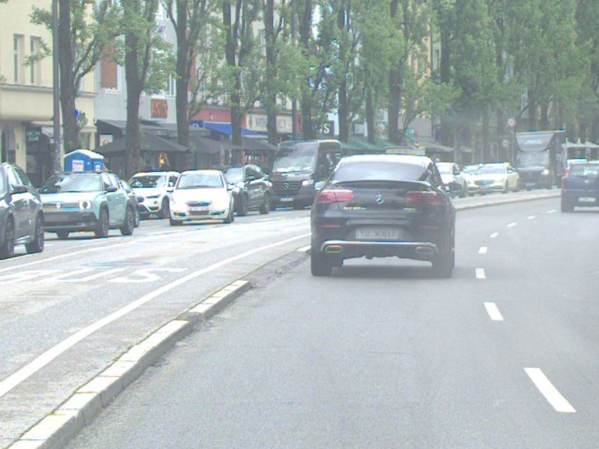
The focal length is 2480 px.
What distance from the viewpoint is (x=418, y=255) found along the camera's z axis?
31551 mm

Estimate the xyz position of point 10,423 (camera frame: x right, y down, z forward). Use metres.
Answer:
(-1.52, 1.04, 13.14)

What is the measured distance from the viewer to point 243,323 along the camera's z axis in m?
22.6

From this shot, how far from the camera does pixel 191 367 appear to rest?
1762cm

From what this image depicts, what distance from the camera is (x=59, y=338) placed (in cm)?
1943

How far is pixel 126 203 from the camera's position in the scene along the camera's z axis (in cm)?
5604

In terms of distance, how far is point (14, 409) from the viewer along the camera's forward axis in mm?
13841

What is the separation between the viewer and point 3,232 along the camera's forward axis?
4065 cm

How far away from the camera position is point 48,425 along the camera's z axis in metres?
13.0

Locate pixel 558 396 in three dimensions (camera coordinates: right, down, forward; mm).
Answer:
(1663, 1103, 15923)

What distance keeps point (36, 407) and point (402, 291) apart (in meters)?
15.0

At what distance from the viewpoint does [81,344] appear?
18.6 m

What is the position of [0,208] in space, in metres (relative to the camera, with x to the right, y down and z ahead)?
(-4.90, -0.26, 40.73)

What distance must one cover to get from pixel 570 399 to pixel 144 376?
9.03 feet
